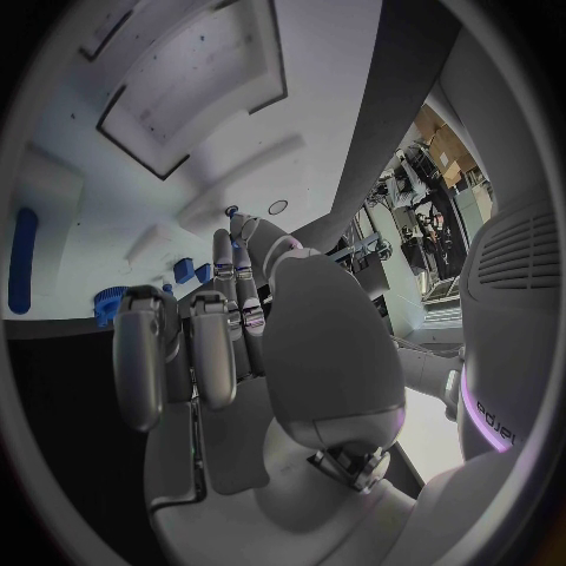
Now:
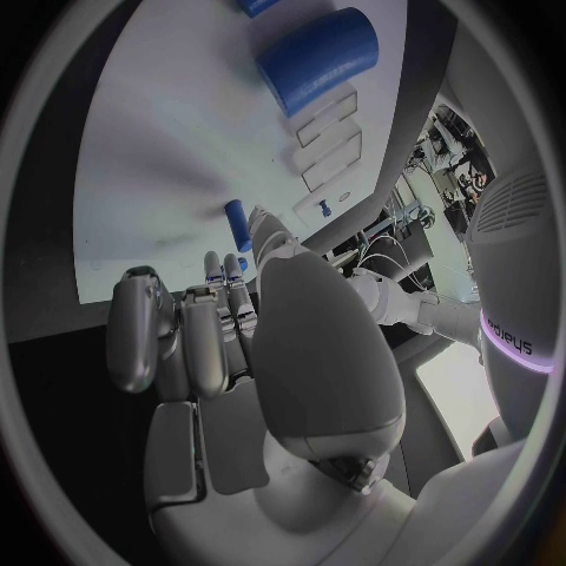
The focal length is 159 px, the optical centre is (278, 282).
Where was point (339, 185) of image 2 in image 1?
[260, 182]
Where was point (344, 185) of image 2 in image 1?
[275, 185]
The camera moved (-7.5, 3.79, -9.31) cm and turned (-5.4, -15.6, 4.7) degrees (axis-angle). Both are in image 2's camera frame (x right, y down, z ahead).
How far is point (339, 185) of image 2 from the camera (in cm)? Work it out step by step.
In image 1: (260, 182)
Lens distortion: too large to triangulate
Estimated depth ≈ 20.0 cm
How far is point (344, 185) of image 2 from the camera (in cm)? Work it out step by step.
In image 1: (275, 185)
Lens distortion: too large to triangulate
Estimated depth ≈ 21.0 cm
